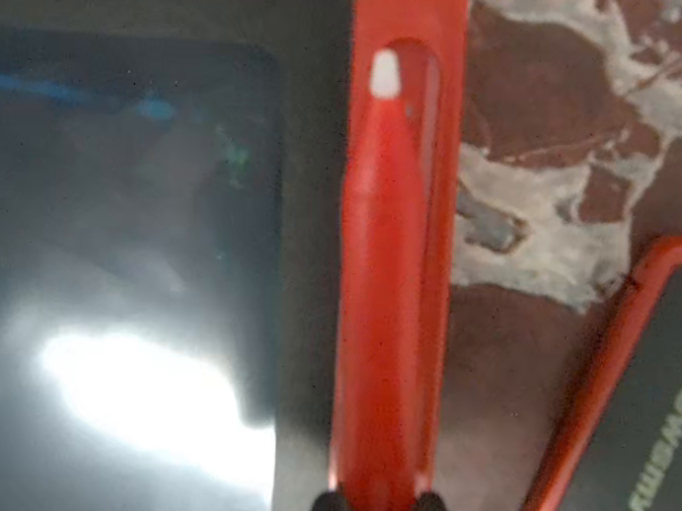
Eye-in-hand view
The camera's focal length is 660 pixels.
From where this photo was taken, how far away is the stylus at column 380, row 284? Maybe 8.7 cm.
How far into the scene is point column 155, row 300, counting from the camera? 10.5 cm or so.
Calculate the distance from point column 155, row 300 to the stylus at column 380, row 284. My estimate is 3.8 cm.
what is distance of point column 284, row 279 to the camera Close to 10.2 cm.
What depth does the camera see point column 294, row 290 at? Roughly 10.3 cm from the viewpoint.
